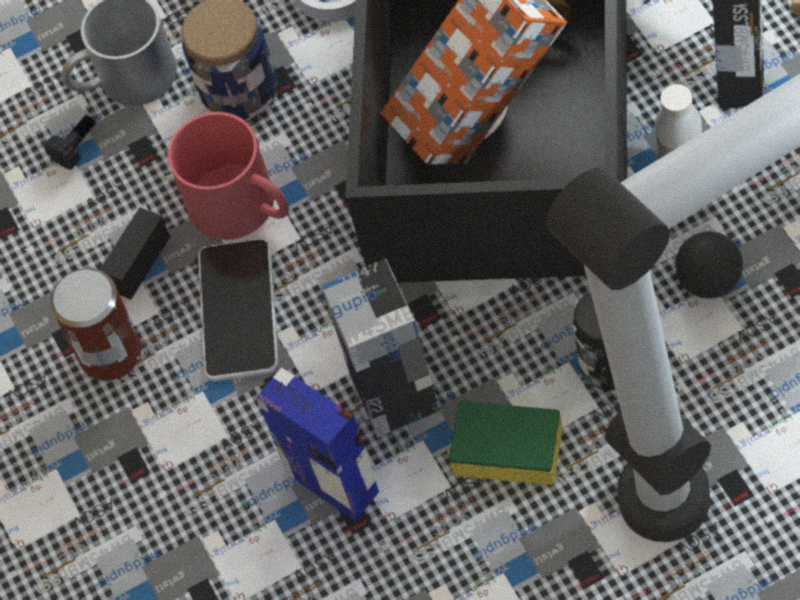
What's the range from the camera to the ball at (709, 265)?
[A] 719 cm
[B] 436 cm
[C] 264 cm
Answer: C
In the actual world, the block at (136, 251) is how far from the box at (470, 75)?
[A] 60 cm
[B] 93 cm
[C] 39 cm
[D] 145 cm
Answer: C
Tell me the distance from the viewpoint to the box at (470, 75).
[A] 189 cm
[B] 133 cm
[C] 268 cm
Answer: C
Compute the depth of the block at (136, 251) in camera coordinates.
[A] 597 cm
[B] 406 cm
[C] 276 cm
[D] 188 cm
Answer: C
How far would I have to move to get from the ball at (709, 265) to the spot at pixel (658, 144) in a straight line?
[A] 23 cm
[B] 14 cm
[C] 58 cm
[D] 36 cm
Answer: B
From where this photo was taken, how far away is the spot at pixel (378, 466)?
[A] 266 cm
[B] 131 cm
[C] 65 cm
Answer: A
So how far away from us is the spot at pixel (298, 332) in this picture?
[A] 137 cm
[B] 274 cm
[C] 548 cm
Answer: B
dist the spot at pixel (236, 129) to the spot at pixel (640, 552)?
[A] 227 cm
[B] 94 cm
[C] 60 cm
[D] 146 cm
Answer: C
